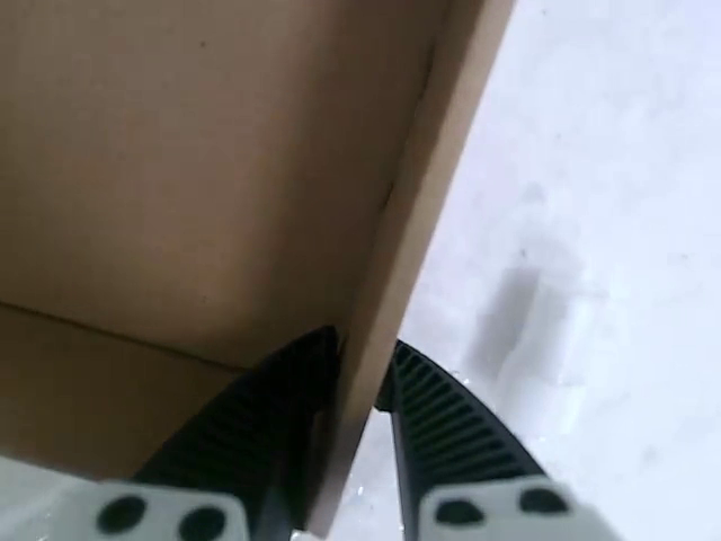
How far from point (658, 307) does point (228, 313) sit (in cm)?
13.0

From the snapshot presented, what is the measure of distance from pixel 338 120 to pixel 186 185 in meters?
0.046

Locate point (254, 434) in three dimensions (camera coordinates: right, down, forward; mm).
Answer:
(-22, 31, 96)

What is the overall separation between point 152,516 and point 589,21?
0.144 metres

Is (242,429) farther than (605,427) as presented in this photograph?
No

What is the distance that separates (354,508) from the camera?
7.33 inches

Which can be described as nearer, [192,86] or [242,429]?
[242,429]

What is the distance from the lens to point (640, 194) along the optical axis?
0.473ft

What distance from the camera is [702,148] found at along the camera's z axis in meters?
0.140

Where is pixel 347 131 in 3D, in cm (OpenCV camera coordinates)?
(-0.6, -3.7, 13.4)

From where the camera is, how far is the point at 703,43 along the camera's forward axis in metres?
0.131

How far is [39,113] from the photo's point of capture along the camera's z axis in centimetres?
13.5

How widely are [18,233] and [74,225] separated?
0.057 feet

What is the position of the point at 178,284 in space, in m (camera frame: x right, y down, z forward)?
(-0.056, 0.004, 0.148)

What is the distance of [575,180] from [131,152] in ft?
0.402

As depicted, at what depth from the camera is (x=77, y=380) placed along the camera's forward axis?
0.444 ft

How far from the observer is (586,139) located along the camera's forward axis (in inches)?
5.50

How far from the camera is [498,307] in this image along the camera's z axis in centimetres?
15.6

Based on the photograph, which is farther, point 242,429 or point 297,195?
point 297,195

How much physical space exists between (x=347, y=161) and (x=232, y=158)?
0.031 metres

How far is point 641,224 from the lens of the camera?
14.7 cm
